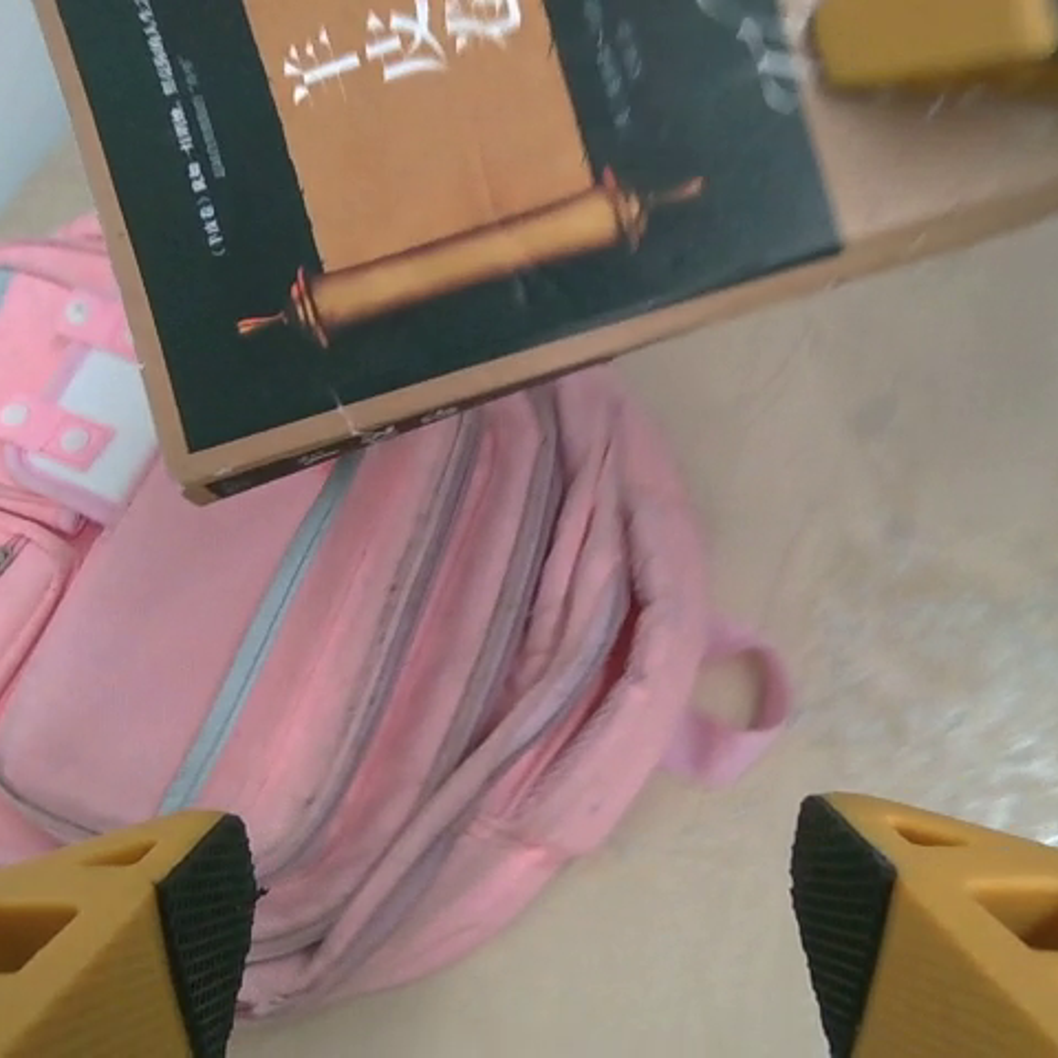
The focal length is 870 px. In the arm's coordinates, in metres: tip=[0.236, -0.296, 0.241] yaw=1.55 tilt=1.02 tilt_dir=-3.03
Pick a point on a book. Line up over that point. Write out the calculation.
Book: at (474, 199)
Going straight down, the gripper lands at: (669, 989)
Offset right in the image ≈ -0.010 m
Offset up in the image ≈ 0.116 m
Image right, in the arm's axes = (cos(yaw), sin(yaw)) = (cos(1.55), sin(1.55)) = (0.021, 1.000)
Image up, in the arm's axes = (-sin(yaw), cos(yaw)) = (-1.000, 0.021)
Move = offset right × image right + offset up × image up = -0.010 × (0.021, 1.000) + 0.116 × (-1.000, 0.021) = (-0.116, -0.008) m
Target = tip + move = (0.236, -0.296) + (-0.116, -0.008) = (0.120, -0.304) m
Distance to move = √((-0.116)² + (-0.008)²) = 0.116 m
Lined up before moving (within 0.02 m)? 0.116 ≥ 0.02, so no
